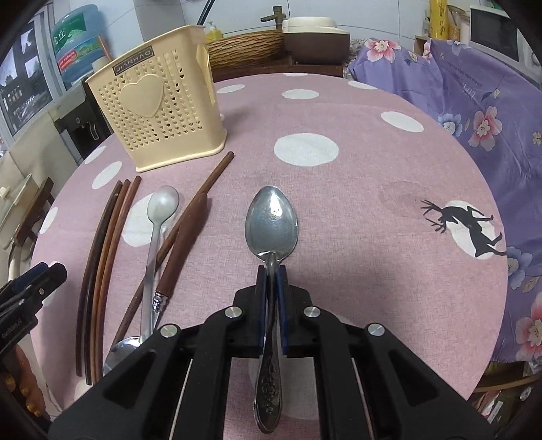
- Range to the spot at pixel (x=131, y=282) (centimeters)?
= 14.1
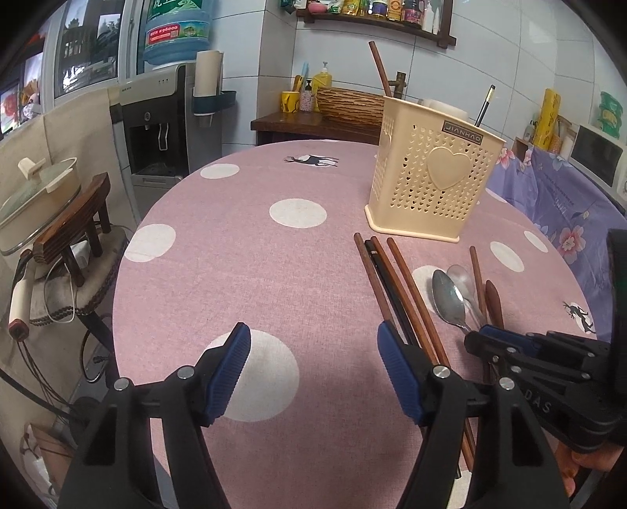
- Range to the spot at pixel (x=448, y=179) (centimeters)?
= 22.7
